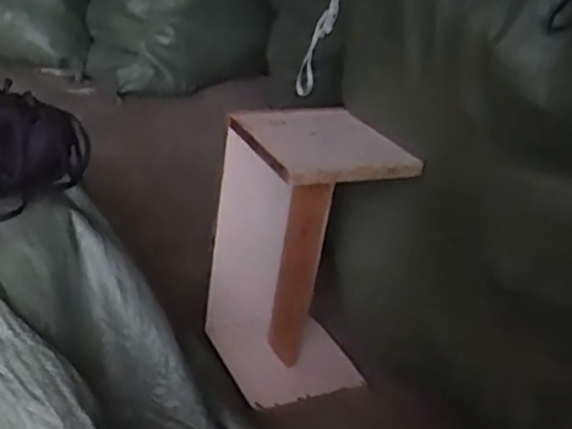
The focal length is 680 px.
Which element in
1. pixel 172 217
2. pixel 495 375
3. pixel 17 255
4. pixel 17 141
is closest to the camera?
pixel 17 255

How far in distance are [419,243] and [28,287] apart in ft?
1.88

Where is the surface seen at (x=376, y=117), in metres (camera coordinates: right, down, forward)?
(0.128, -0.139, 0.983)

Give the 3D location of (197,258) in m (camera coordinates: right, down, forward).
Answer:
(-0.194, 0.095, 1.488)

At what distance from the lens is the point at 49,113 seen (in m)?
0.83

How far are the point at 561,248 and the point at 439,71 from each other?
0.867ft

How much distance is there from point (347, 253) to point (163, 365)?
0.41 meters

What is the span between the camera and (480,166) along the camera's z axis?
90.9 cm

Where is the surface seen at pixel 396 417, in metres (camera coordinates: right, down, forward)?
(0.172, 0.318, 1.084)

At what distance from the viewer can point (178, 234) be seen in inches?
57.96

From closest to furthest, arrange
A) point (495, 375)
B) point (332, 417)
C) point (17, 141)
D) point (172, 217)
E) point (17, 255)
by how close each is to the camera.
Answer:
point (17, 255), point (17, 141), point (495, 375), point (332, 417), point (172, 217)

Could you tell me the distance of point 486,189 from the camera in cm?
93.2

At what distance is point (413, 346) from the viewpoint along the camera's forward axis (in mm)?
1074

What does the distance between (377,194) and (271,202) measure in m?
0.19

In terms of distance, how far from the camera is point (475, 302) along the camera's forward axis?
0.96 m

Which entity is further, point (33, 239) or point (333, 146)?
point (333, 146)

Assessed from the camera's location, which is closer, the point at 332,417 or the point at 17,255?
the point at 17,255

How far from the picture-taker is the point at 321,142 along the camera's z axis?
3.187 ft

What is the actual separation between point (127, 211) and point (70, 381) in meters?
0.78

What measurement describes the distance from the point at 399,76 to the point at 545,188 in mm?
232

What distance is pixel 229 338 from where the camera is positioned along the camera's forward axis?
3.917 ft

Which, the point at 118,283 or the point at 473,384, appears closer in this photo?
the point at 118,283

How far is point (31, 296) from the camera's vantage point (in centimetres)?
70.7
